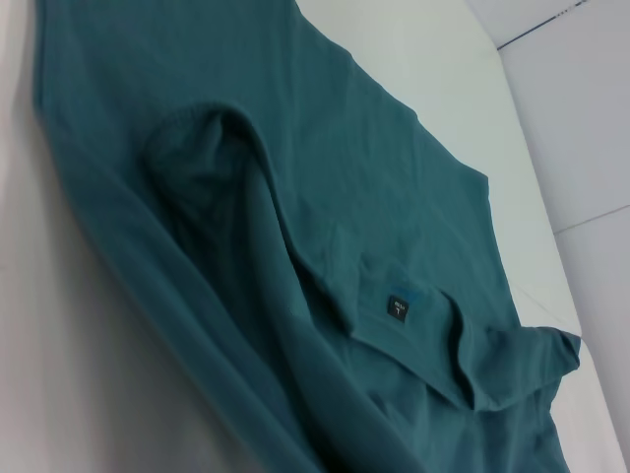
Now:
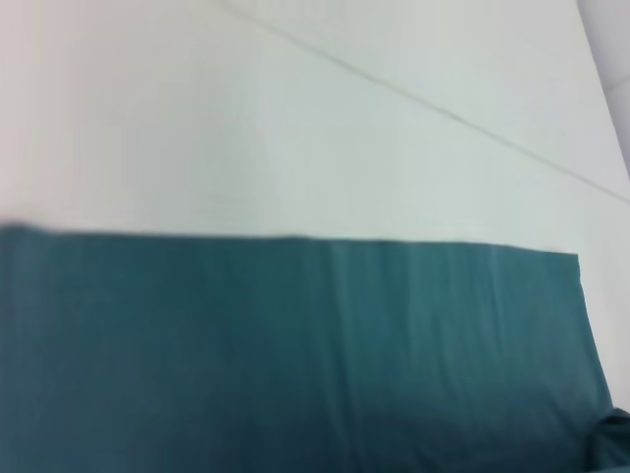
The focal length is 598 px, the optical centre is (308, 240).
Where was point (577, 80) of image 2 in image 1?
[531, 216]
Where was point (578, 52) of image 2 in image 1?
[531, 193]
